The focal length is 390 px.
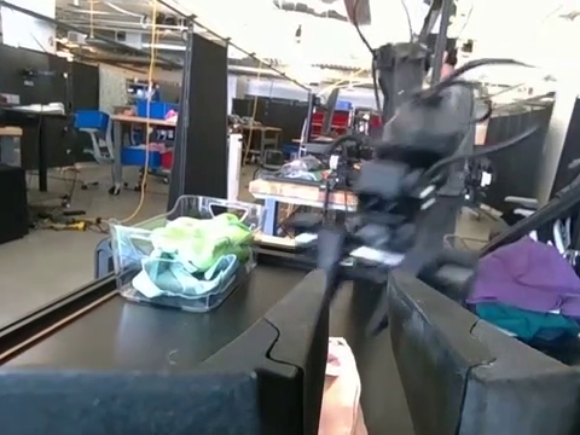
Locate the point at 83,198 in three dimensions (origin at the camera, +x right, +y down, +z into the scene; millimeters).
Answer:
(-2306, -210, 4627)

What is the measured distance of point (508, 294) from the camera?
544 millimetres

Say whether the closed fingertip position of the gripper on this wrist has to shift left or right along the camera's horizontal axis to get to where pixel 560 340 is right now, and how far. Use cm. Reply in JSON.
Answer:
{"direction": "right", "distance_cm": 37.1}

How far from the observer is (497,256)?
60.6 cm

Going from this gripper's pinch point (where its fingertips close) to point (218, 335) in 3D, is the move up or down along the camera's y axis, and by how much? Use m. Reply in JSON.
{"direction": "down", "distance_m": 0.127}

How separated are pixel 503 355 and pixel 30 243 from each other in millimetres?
3861

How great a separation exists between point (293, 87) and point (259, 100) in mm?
474

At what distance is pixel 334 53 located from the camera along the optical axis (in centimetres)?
488.5

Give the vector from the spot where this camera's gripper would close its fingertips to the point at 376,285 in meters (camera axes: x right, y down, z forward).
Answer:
(0.135, 0.102, 0.579)

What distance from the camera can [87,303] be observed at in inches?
21.28

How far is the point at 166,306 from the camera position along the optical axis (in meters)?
0.562

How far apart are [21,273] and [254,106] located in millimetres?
3320

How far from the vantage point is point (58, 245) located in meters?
3.327

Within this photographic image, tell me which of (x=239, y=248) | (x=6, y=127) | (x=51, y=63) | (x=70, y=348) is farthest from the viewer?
(x=51, y=63)

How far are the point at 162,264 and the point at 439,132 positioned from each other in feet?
1.299

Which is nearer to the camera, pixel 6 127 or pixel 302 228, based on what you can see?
pixel 302 228

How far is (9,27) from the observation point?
4.697m

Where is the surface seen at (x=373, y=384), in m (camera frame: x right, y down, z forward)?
(0.092, 0.182, 0.418)

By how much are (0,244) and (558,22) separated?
5673 mm

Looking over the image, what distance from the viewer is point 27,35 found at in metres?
4.824

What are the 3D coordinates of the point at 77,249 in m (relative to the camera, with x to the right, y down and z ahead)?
(-1.679, 0.256, 3.272)

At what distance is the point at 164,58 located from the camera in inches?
205.34

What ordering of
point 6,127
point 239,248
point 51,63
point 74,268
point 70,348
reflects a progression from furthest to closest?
1. point 51,63
2. point 6,127
3. point 74,268
4. point 239,248
5. point 70,348

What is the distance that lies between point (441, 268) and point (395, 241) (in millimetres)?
50

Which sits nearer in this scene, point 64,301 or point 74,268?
point 64,301

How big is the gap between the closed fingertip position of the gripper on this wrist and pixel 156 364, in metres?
0.386

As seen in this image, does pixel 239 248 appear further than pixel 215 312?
Yes
